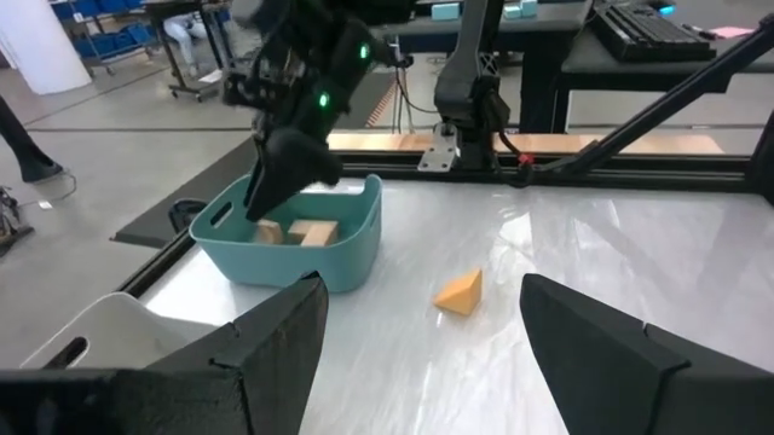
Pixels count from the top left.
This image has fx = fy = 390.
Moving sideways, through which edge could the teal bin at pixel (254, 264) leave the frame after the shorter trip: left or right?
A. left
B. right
A.
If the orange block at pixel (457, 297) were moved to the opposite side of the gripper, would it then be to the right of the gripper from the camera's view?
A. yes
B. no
B.
